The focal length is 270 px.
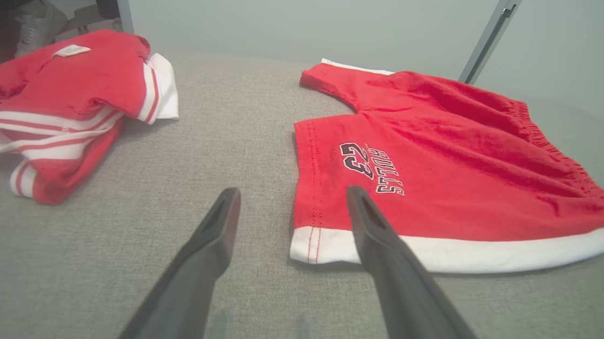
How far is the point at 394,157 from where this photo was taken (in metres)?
0.256

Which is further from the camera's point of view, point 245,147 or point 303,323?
point 245,147

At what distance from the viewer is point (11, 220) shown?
0.535 ft

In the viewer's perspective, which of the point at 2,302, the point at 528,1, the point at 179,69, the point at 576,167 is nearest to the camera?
the point at 2,302

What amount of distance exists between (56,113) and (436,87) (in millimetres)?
403

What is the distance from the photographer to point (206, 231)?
8.3 centimetres

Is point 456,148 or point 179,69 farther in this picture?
point 179,69

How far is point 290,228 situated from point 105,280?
0.376ft

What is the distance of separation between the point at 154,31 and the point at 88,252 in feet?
2.304

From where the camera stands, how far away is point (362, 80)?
376 mm

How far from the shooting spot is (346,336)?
0.160 metres

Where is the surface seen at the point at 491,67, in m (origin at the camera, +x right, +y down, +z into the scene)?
(0.589, -0.316, 0.816)

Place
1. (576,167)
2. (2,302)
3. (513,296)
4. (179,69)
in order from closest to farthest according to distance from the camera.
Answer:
(2,302) < (513,296) < (576,167) < (179,69)

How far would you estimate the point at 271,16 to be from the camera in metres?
0.664

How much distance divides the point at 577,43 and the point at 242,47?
1.013 meters

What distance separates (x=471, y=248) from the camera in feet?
0.658

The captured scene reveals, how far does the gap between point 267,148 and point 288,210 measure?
6.8 centimetres

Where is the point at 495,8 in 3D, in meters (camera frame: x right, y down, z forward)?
(0.525, -0.438, 0.696)

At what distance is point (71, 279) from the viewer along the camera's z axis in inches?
5.84

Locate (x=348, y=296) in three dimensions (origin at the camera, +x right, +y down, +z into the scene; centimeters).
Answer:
(2.9, 8.0, 17.3)

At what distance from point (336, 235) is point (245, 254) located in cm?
6.0

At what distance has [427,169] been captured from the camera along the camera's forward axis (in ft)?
0.827

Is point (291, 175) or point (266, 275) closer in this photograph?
point (266, 275)
